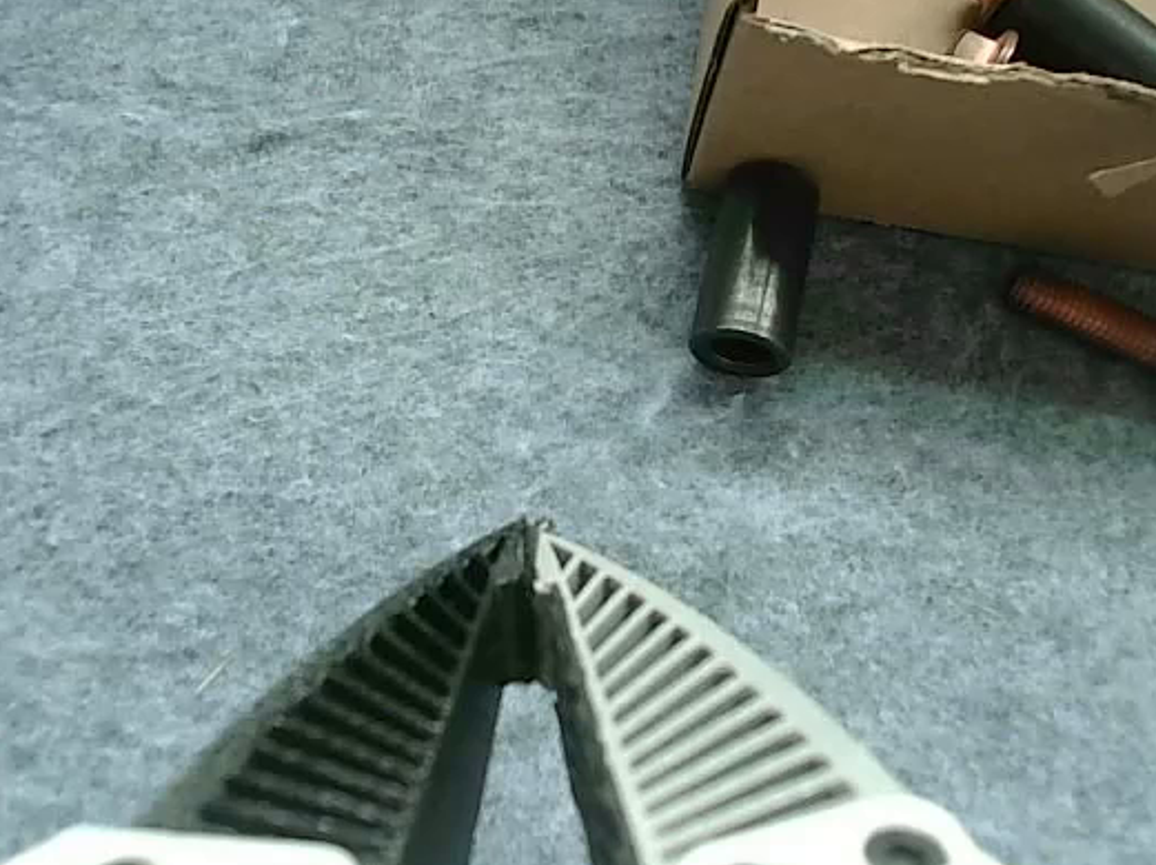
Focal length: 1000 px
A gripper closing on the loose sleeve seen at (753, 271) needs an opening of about 1.7 cm.
